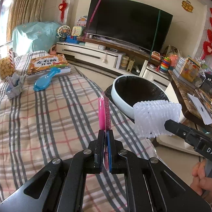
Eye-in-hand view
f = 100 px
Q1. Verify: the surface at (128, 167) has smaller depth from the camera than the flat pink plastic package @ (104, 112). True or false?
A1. true

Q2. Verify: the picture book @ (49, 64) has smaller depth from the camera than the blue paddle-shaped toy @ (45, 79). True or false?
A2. false

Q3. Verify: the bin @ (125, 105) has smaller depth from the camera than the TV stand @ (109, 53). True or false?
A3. true

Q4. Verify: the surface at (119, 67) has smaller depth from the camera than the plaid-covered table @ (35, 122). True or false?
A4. false

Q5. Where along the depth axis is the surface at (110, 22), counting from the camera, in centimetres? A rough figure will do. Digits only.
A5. 108

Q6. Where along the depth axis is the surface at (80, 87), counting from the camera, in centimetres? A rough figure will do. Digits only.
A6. 27

